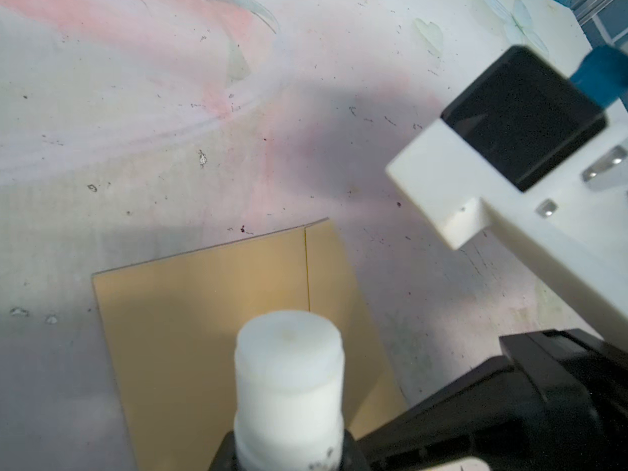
The white plastic glue stick at (x=287, y=379) appears at a camera distance of 6.1cm.
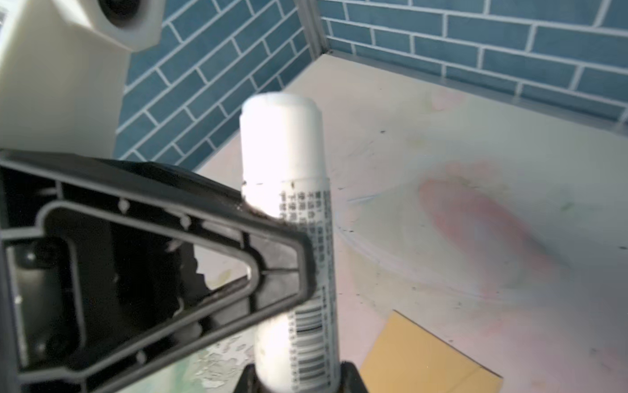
The white glue stick at (x=284, y=158) appears at a camera distance of 7.7cm.
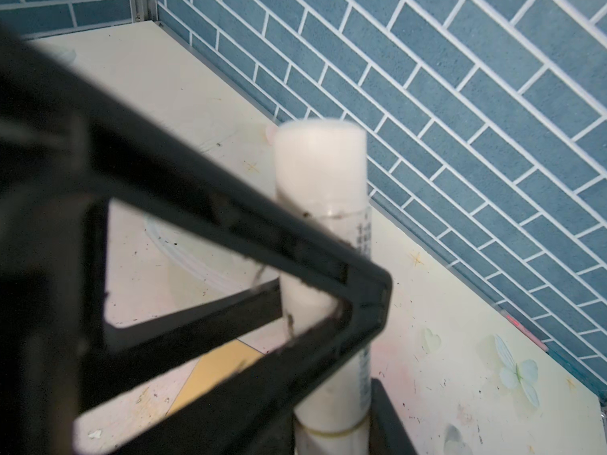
The spot at pixel (x=565, y=173) appears at a camera distance of 34.6cm.
